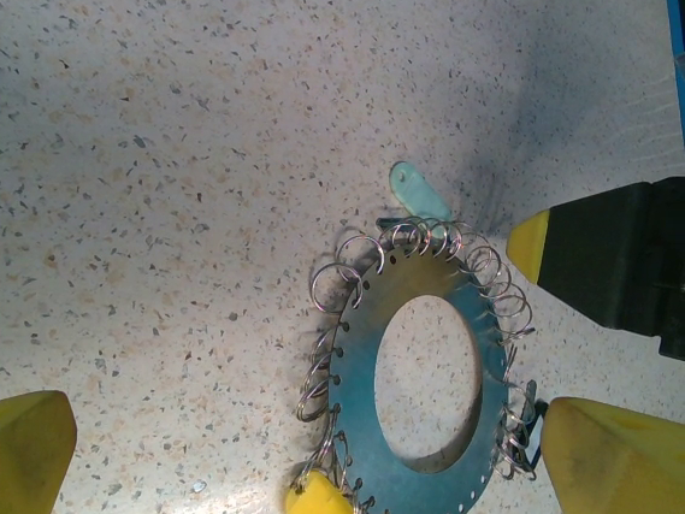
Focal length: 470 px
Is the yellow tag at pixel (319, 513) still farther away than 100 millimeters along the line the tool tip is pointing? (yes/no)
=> no
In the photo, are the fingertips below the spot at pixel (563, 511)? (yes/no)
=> no
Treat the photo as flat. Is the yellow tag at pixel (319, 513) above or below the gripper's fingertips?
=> below
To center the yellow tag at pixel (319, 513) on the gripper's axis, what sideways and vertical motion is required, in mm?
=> right 6 millimeters, then down 111 millimeters
